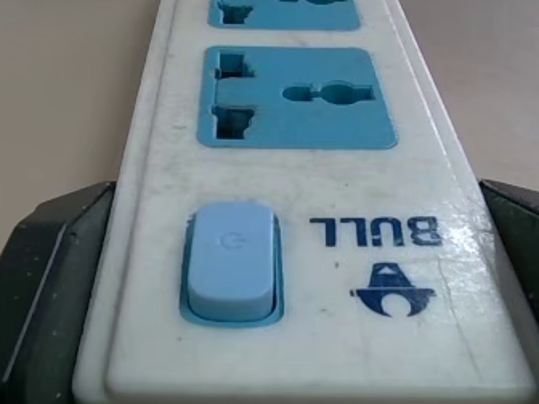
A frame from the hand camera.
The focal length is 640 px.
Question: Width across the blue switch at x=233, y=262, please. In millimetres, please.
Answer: Roughly 13 millimetres.

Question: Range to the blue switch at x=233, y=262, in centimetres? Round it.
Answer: Roughly 8 centimetres.

